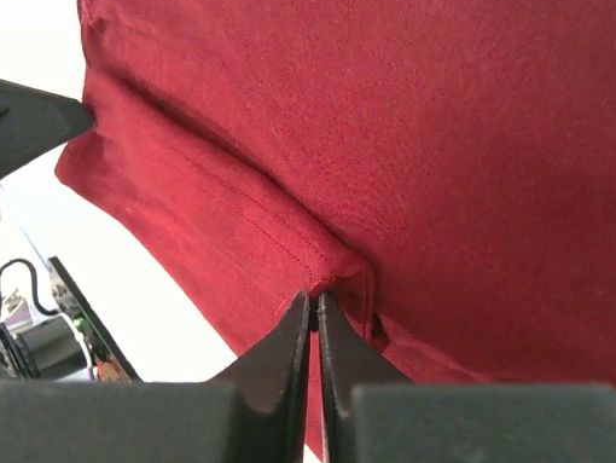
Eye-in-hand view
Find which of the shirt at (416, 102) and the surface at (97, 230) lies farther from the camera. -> The surface at (97, 230)
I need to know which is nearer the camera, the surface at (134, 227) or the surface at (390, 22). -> The surface at (390, 22)
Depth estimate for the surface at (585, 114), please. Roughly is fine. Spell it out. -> One hundred two millimetres
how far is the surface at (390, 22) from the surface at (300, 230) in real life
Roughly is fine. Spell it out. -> Seventy-five millimetres
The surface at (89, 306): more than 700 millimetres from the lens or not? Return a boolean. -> False
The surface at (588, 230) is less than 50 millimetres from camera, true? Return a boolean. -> False
